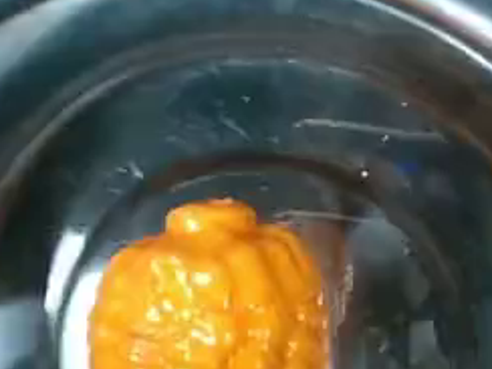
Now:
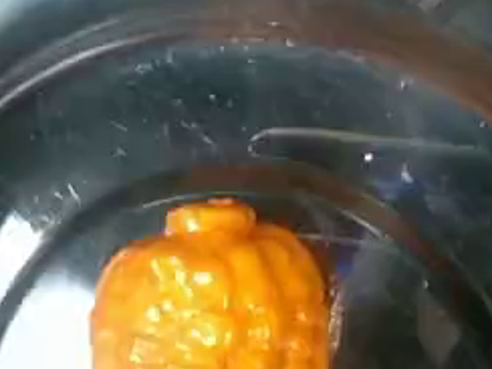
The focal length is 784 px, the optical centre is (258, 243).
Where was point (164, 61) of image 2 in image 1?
[211, 71]
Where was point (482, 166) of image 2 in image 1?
[450, 157]
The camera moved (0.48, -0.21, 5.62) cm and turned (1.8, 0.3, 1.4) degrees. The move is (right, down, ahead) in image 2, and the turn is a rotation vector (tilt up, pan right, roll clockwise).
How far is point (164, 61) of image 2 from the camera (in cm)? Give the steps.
In image 1: (211, 71)
Lens distortion: small
Without the rotation = (211, 71) rotated by (-1.8, -0.3, -1.4) degrees = (203, 98)
Shift in x = 203 - 164 = 39 px
Pixels from centre = 203 - 258 = -55 px
Depth = (focal length * move right - pixels from centre * move ahead) / shift = (784 * 0.48 - (-55) * 5.62) / 39 = (376.32 - (-309.1)) / 39 = 685.42 / 39 = 17.6 cm
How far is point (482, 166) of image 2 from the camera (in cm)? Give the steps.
In image 1: (450, 157)
Lens distortion: small
Without the rotation = (450, 157) rotated by (-1.8, -0.3, -1.4) degrees = (443, 177)
Shift in x = 443 - 482 = -39 px
Pixels from centre = 443 - 258 = 185 px
Depth = (focal length * move right - pixels from centre * move ahead) / shift = (784 * 0.48 - 185 * 5.62) / (-39) = (376.32 - 1039.7) / (-39) = -663.38 / (-39) = 17.0 cm
